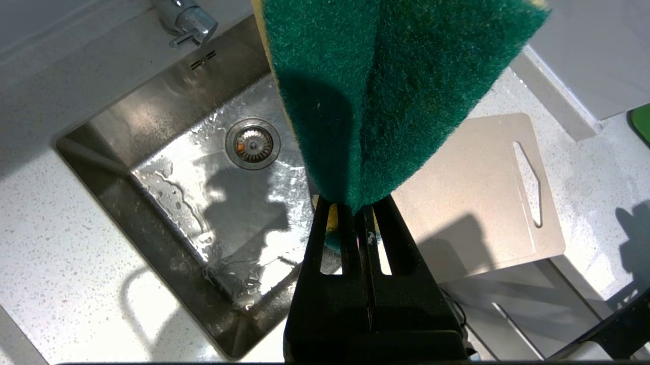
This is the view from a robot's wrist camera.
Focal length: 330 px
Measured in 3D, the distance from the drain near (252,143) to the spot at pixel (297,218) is 8 inches.
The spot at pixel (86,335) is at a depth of 16 inches.
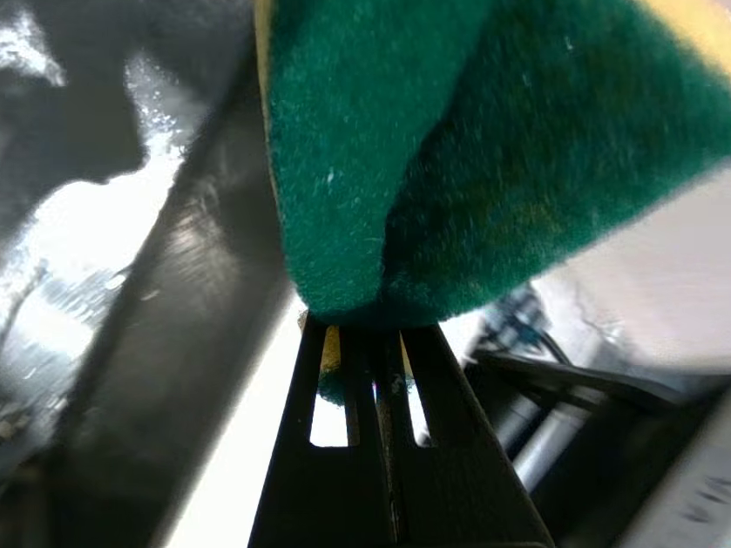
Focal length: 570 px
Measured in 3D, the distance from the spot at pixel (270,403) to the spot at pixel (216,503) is 2 inches.
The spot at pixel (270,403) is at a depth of 9 inches.
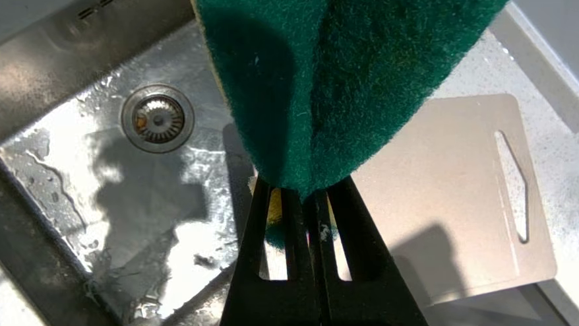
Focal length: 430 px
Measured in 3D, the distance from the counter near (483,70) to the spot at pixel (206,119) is 17 inches.
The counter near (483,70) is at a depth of 24 inches.
